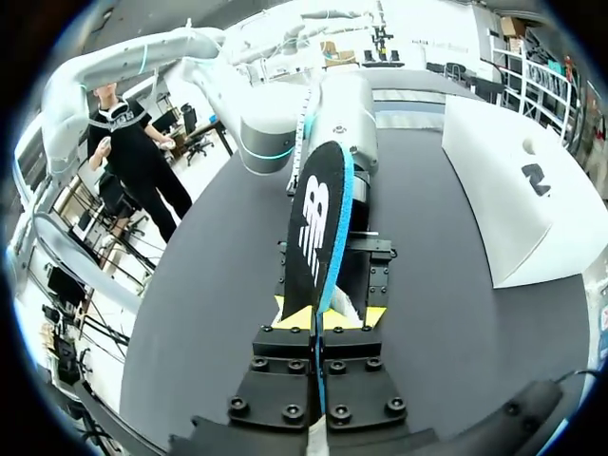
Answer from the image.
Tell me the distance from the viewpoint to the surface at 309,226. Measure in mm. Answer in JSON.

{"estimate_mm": 123}

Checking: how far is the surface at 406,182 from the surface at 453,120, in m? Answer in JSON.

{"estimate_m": 0.185}

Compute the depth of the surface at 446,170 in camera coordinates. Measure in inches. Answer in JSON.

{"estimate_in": 13.6}

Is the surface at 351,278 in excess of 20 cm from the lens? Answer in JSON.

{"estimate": true}

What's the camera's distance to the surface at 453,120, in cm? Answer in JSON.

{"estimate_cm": 29.2}

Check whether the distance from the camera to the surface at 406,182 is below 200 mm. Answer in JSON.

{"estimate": false}

